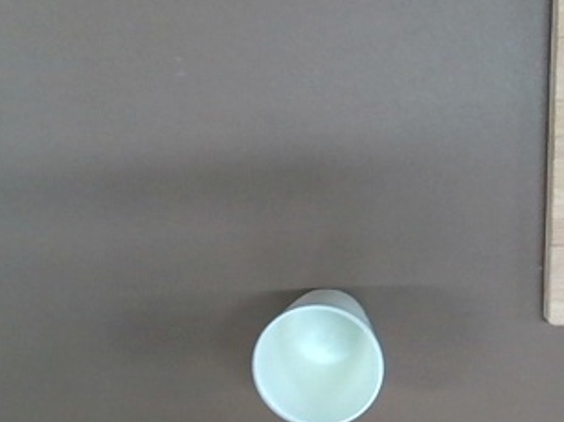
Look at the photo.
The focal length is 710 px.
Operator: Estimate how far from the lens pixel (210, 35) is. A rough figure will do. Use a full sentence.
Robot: From where the picture was taken, pixel (210, 35) is about 48 cm away.
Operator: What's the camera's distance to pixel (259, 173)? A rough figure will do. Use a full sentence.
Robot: Looking through the camera, pixel (259, 173) is about 48 cm away.
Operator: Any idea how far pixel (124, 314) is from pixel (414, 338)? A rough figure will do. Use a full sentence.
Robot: The segment joining pixel (124, 314) and pixel (414, 338) has a length of 20 cm.
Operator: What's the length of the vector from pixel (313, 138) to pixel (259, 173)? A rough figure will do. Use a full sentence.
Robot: Pixel (259, 173) lies at a distance from pixel (313, 138) of about 4 cm.
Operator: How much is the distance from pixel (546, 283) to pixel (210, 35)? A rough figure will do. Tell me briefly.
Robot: Straight-line distance, pixel (546, 283) to pixel (210, 35): 27 cm.
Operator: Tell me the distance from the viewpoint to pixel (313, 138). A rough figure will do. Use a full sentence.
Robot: Pixel (313, 138) has a depth from the camera of 48 cm.
